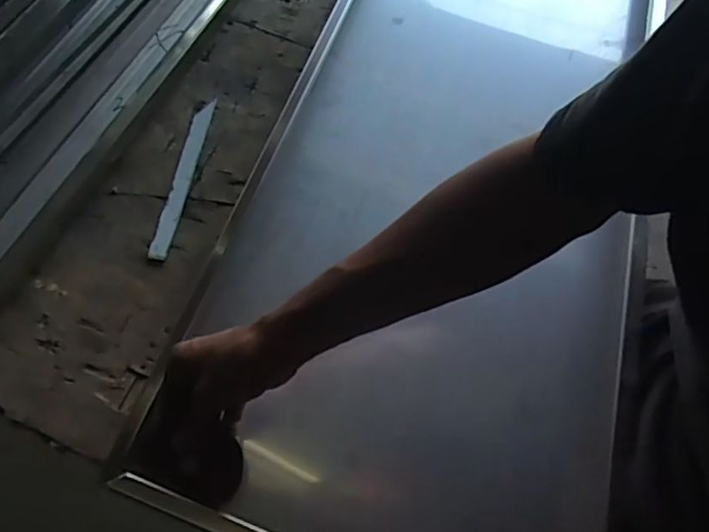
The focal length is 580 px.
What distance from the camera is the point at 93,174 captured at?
615 mm

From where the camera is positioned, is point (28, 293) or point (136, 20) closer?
point (28, 293)

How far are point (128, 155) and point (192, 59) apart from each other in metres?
0.168

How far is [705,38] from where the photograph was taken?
0.279m

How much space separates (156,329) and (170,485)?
0.150 m

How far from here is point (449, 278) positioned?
16.86 inches

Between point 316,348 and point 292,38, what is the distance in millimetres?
462

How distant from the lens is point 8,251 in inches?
22.02

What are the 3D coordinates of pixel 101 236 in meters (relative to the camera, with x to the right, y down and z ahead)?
(-0.270, -0.031, 0.597)

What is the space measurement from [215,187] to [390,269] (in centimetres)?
29.6

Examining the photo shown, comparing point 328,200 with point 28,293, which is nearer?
point 28,293

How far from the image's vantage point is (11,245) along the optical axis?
0.563 metres

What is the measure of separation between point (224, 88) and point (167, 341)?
0.328 m

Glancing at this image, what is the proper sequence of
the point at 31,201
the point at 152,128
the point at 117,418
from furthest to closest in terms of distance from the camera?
1. the point at 152,128
2. the point at 31,201
3. the point at 117,418

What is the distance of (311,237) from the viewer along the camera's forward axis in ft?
2.047

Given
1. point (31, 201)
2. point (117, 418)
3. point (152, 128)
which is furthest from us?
point (152, 128)

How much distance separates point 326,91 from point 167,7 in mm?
246

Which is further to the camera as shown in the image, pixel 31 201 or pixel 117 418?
pixel 31 201

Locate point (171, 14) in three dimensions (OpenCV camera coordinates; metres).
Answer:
(-0.236, -0.324, 0.706)

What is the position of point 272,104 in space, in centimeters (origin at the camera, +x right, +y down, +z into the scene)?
(-10.1, -19.9, 69.7)

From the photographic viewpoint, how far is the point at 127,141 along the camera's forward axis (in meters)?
0.640

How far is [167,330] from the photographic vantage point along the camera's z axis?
560 millimetres

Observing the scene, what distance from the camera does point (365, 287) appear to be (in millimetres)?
434
